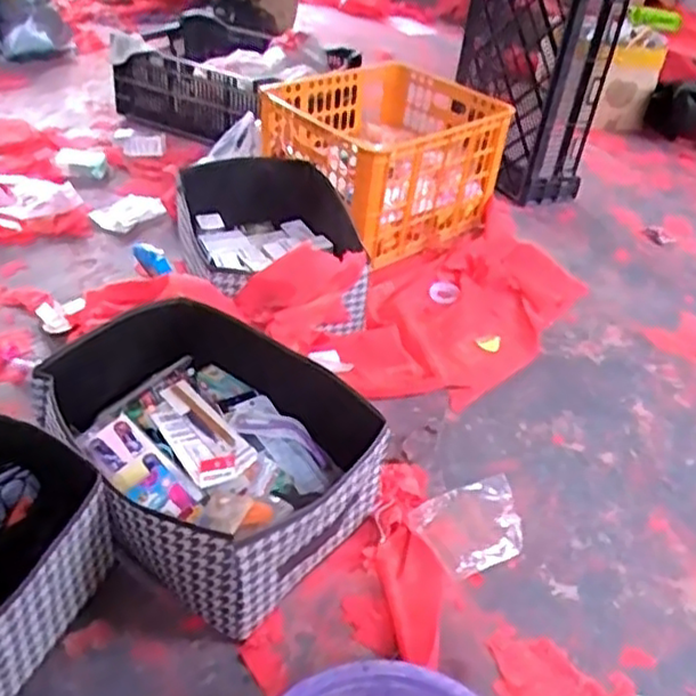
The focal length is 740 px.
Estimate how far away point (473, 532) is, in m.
1.04
